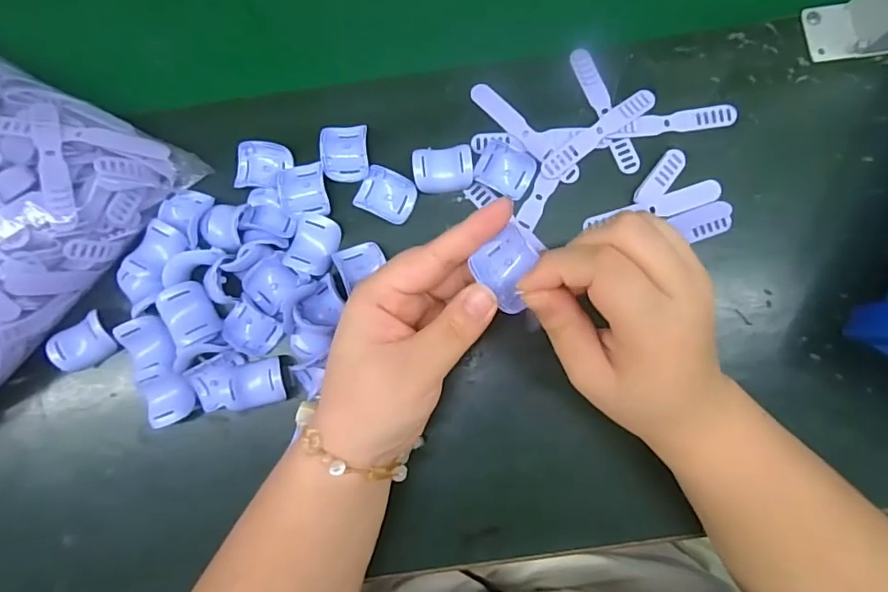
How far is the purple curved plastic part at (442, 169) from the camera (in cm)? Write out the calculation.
Opposite edges: (412, 169), (473, 169)
Actual size ≈ 4.1 cm
Size in pixels = 473 − 412 = 61 px
Focal length ≈ 530 px
Distance from the camera = focal length × actual size / size in pixels = 530 × 4.1 / 61 = 35.6 cm
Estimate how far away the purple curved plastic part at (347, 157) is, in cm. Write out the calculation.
Opposite edges: (344, 127), (344, 183)
Actual size ≈ 3.8 cm
Size in pixels = 183 − 127 = 56 px
Distance from the camera = focal length × actual size / size in pixels = 530 × 3.8 / 56 = 36.0 cm
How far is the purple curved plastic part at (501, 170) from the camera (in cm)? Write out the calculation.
Opposite edges: (479, 156), (531, 183)
Actual size ≈ 4.0 cm
Size in pixels = √((531 − 479)² + (183 − 156)²) = 59 px
Distance from the camera = focal length × actual size / size in pixels = 530 × 4.0 / 59 = 35.9 cm
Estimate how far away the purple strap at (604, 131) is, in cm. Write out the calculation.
Opposite edges: (541, 178), (649, 91)
Actual size ≈ 9.4 cm
Size in pixels = √((649 − 541)² + (178 − 91)²) = 139 px
Distance from the camera = focal length × actual size / size in pixels = 530 × 9.4 / 139 = 35.8 cm
